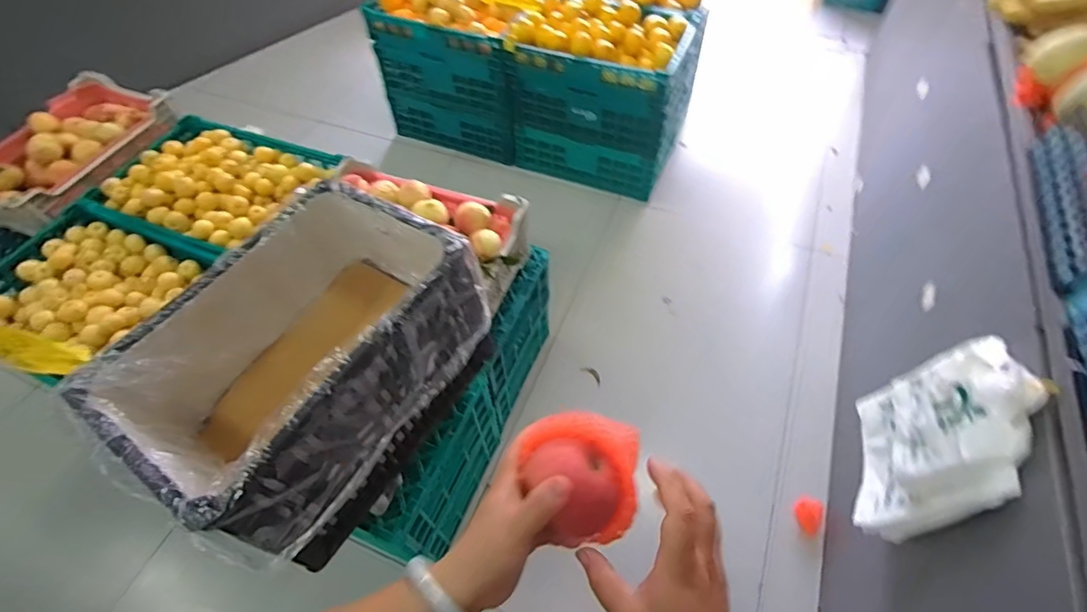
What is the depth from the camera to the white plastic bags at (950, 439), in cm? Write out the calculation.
Opposite edges: (853, 524), (1049, 388)
True size across the line of sight ≈ 41.1 cm
Size in the image = √((1049 - 853)² + (524 - 388)²) = 239 px
Focal length ≈ 510 px
Distance = focal length × true size / size in the image = 510 × 41.1 / 239 = 87.7 cm
